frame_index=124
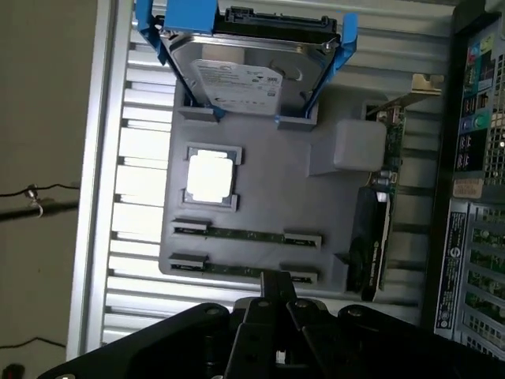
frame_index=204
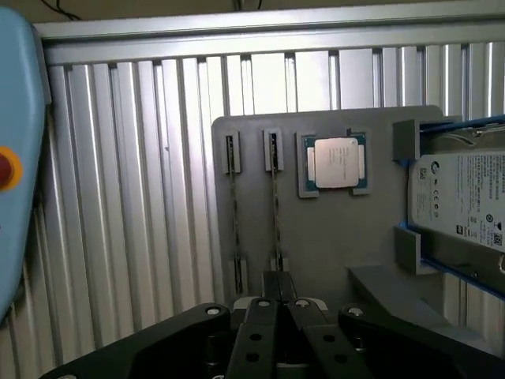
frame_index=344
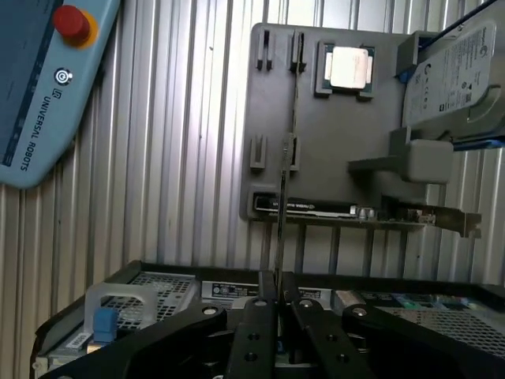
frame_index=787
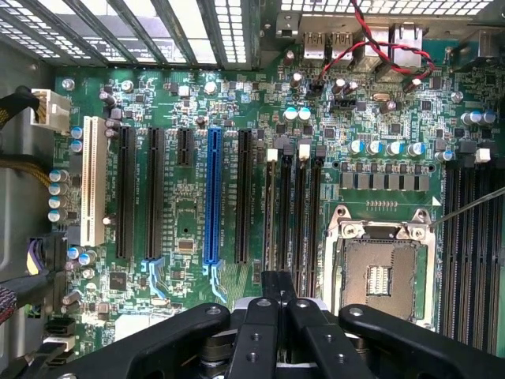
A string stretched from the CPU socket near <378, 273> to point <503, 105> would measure 0.146 metres.
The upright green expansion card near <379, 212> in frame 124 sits 0.245 metres from the camera.
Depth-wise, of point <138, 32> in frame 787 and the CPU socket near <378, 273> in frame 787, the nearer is point <138, 32> in frame 787.
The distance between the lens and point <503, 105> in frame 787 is 0.214 metres.
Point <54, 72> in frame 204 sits 0.277 metres from the camera.
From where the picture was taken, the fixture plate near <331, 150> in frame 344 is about 0.344 metres away.
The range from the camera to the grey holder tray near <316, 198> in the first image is 0.317 metres.
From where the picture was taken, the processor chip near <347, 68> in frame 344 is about 0.326 metres away.
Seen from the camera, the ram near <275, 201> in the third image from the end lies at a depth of 0.280 metres.
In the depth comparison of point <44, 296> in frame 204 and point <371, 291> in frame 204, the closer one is point <371, 291> in frame 204.
